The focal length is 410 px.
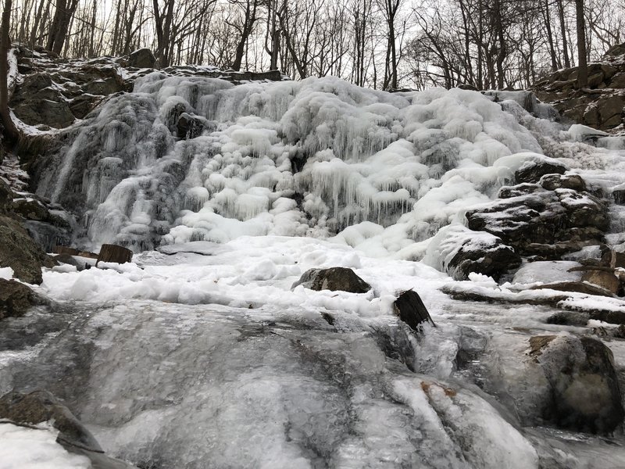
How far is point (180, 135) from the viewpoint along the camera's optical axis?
32.4 feet

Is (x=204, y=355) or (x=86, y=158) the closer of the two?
(x=204, y=355)

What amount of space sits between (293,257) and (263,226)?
187 cm

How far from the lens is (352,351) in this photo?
2178 millimetres

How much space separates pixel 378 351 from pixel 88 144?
8.86m

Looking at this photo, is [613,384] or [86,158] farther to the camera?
[86,158]

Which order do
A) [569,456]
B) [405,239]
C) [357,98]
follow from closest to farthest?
[569,456] < [405,239] < [357,98]

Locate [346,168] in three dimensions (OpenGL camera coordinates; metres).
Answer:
(0.68, 1.32, -8.30)

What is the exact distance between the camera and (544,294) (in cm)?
375

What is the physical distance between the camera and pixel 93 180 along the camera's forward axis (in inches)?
326

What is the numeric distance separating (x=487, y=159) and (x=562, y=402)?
676 centimetres

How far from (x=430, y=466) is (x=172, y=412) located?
3.40 ft

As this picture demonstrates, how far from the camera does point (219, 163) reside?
8.88 metres

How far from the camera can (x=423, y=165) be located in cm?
842

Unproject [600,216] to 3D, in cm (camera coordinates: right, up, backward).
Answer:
(407, 25, -586)

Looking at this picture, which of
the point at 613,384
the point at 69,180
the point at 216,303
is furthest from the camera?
the point at 69,180

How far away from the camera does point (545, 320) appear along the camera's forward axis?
3.19 meters

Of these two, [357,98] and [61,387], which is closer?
[61,387]

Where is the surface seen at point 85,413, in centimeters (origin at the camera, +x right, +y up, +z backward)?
(-97, -76, -177)

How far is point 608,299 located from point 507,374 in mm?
1726

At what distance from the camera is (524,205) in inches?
238

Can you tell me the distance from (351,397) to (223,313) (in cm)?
108

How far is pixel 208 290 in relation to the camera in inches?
125
